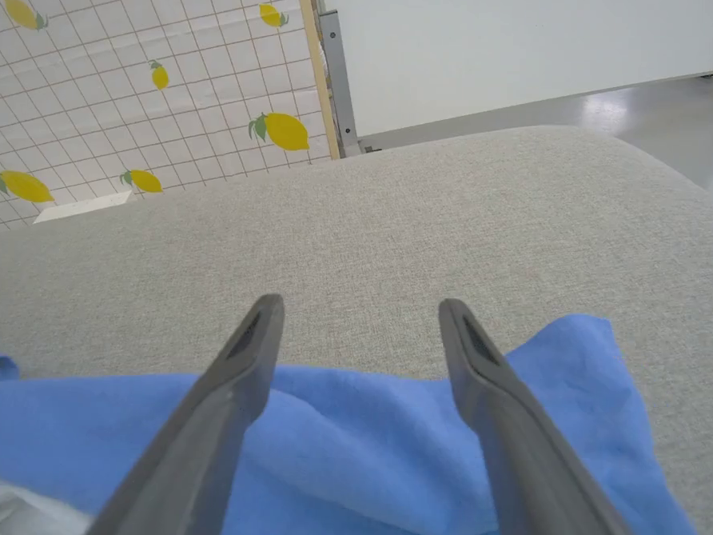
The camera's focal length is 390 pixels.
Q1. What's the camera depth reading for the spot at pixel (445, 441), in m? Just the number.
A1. 0.149

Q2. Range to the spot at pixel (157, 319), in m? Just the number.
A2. 0.235

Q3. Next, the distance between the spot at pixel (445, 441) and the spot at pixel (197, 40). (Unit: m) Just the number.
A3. 0.786

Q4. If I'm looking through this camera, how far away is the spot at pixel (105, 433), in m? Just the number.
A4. 0.161

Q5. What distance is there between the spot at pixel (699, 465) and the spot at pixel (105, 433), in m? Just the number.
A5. 0.241

